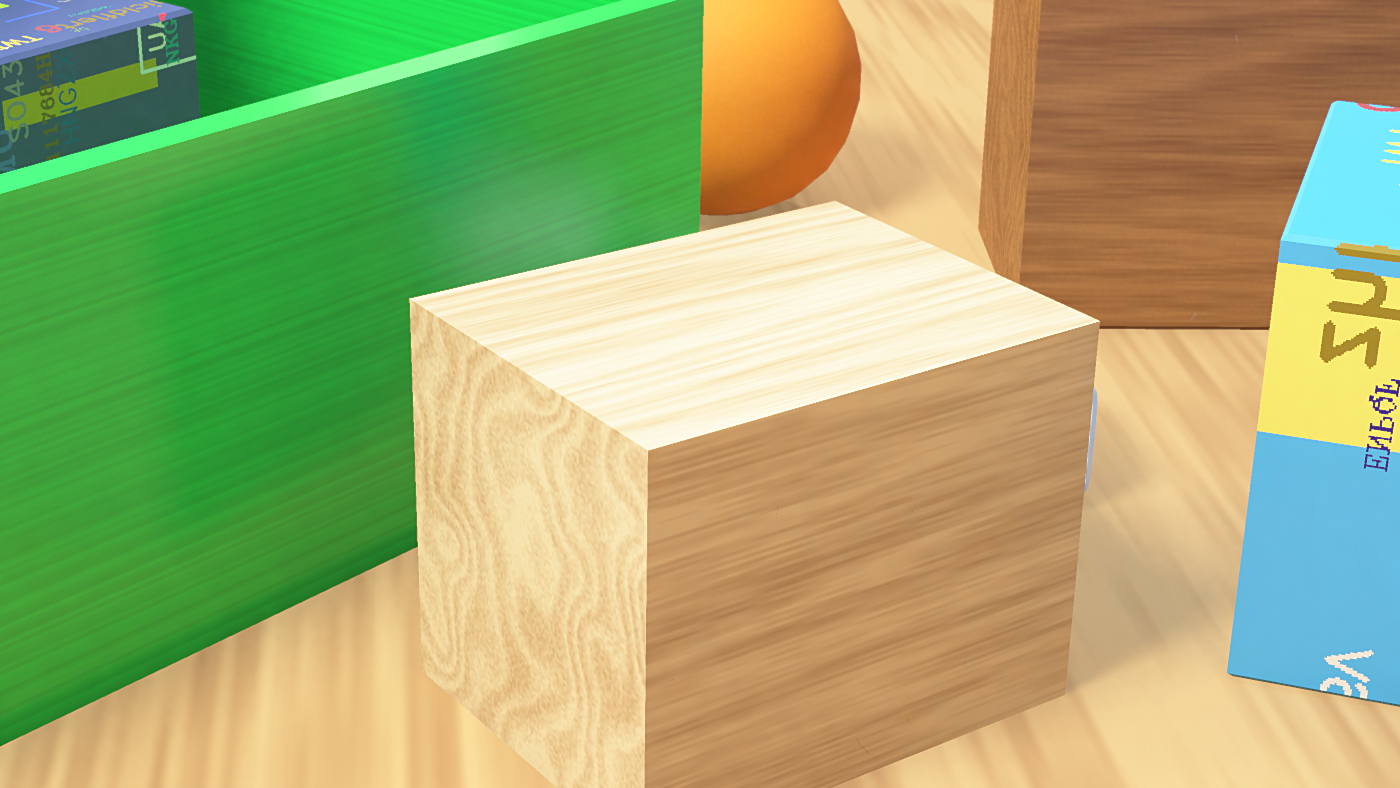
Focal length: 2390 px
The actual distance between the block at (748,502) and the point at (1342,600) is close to 9 centimetres.
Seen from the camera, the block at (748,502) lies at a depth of 29 centimetres.
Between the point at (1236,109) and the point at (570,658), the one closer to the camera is the point at (570,658).
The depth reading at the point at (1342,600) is 33 centimetres.
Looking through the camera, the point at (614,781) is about 30 centimetres away.
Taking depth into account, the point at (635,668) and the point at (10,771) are 9 centimetres apart.
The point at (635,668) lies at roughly 29 centimetres from the camera.
